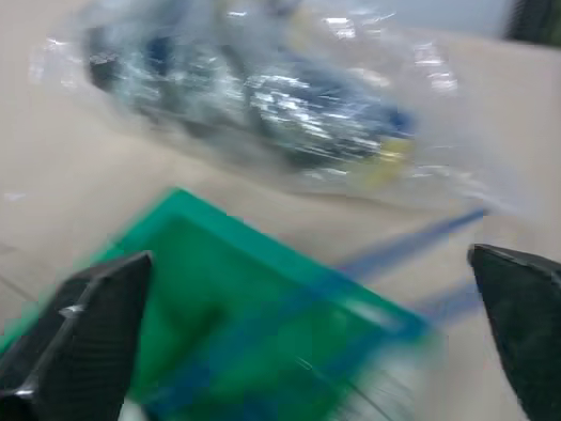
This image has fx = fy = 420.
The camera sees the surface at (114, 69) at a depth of 26.1 cm.
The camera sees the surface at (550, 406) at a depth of 7.2 cm.
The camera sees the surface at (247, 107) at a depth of 22.8 cm.
